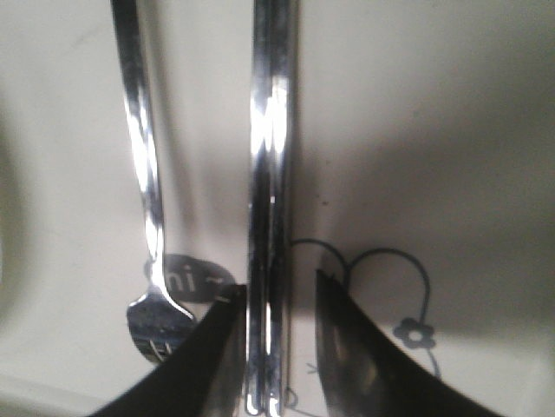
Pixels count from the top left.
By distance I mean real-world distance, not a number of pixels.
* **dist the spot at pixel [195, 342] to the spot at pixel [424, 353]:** 3.1 in
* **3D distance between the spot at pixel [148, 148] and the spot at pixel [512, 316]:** 4.4 in
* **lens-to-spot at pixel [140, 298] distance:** 5.2 in
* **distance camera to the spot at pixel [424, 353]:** 5.1 in
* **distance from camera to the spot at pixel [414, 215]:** 4.5 in
